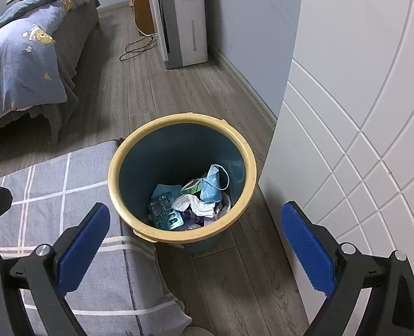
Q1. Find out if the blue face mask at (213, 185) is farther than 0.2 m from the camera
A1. yes

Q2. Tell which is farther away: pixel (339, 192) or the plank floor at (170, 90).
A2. The plank floor at (170, 90), it's more distant.

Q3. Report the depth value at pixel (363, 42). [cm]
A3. 15.1 cm.

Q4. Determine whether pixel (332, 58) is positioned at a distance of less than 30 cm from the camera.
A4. yes

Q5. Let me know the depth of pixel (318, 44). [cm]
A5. 22.2 cm.

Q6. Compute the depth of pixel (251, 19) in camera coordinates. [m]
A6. It's roughly 0.587 m from the lens.

